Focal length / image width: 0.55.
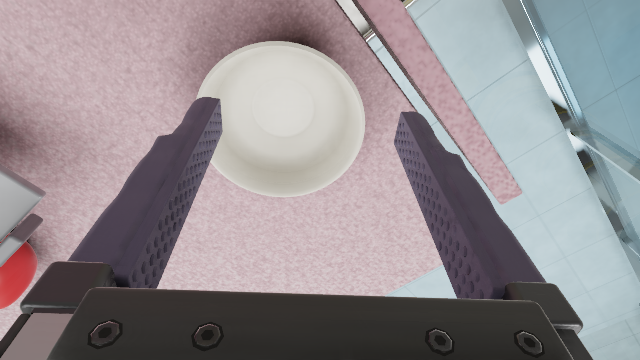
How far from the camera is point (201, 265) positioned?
0.327 m

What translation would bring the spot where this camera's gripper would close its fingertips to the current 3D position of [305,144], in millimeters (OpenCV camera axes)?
(-6, 2, 84)

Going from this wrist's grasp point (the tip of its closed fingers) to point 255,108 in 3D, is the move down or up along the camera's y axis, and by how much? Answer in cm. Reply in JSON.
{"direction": "up", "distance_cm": 2.0}

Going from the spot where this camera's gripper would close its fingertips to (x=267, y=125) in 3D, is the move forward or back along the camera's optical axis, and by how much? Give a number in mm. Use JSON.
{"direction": "forward", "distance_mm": 79}

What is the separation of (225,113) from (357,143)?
8.7 cm

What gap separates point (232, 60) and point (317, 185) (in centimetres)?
9.3

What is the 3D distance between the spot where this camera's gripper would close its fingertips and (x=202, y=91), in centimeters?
7.1

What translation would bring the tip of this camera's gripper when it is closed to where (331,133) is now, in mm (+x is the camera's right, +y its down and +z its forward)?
(12, -4, 77)

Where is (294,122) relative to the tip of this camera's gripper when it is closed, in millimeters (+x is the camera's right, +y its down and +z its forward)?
(-13, -12, 79)

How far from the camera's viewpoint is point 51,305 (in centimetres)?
6.6

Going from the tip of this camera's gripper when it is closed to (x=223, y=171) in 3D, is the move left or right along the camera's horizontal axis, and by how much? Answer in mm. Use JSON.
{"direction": "left", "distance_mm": 57}

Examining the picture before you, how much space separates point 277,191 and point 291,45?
0.310 feet

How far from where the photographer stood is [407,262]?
0.335 meters

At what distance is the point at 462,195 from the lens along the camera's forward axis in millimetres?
110

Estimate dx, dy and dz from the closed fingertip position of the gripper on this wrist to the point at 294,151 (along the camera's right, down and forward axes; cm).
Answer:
(-1.4, 0.7, 8.6)

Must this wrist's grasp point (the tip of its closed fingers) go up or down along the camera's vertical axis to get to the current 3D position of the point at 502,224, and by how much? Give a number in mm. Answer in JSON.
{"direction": "down", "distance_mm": 40}

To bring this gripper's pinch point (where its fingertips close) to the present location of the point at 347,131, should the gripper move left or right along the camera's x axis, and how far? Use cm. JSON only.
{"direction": "right", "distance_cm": 2.2}

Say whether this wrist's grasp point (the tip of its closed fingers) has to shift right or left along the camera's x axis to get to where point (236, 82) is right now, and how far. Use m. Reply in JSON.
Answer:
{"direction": "left", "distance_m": 0.047}

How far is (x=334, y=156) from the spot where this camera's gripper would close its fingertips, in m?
0.075

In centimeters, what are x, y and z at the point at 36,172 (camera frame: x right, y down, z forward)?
(-21.0, -0.6, 26.7)
